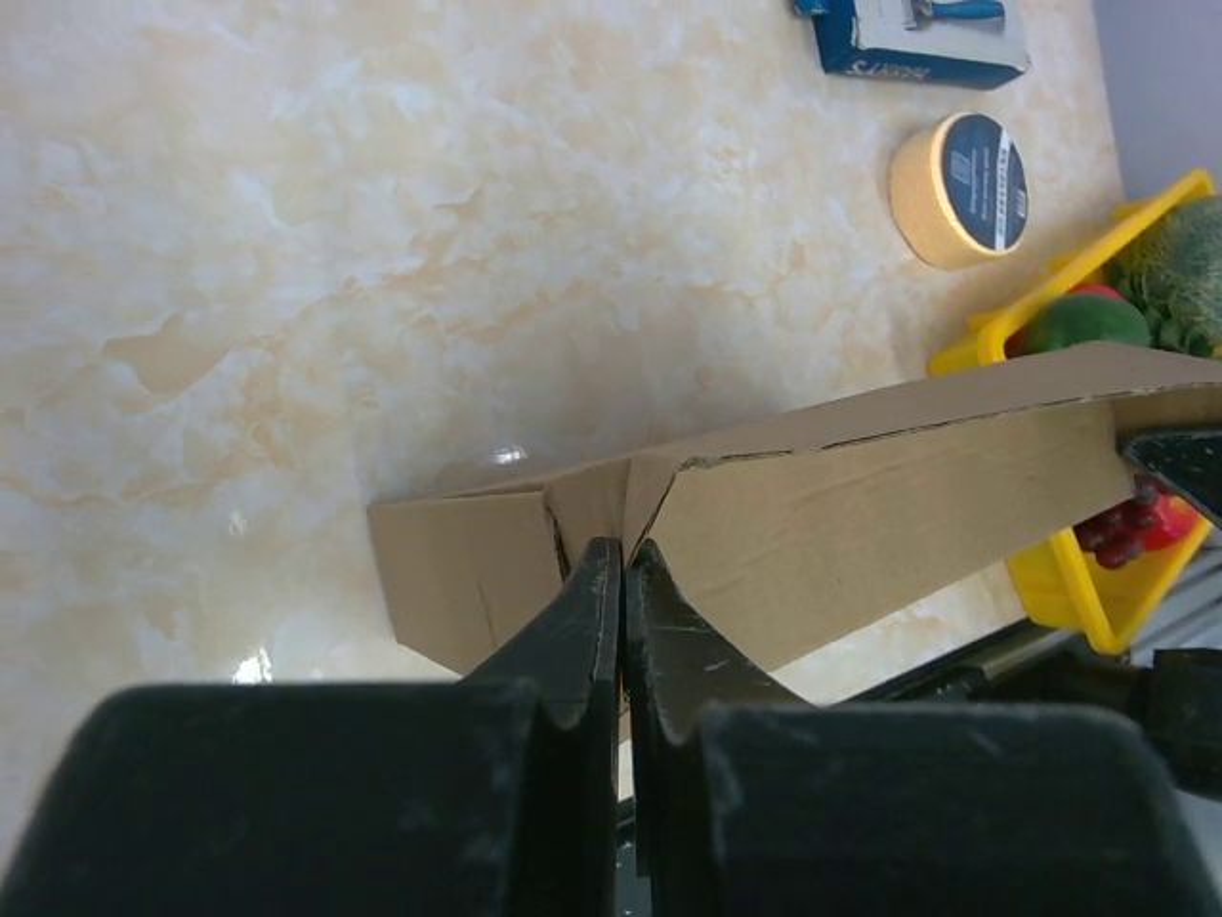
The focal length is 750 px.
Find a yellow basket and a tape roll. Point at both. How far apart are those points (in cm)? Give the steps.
Yellow basket: at (1066, 591), depth ≈ 51.1 cm
Tape roll: at (957, 182), depth ≈ 49.3 cm
Difference across the image ≈ 28.8 cm
Depth difference = 51.1 − 49.3 = 1.8 cm
Distance = √(difference across the image² + depth difference²) = √(28.8² + 1.8²) = 28.9 cm
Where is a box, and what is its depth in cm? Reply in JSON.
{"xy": [884, 39], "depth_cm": 47.6}
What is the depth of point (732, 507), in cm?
18.6
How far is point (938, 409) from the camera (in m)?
0.21
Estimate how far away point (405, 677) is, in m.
0.33
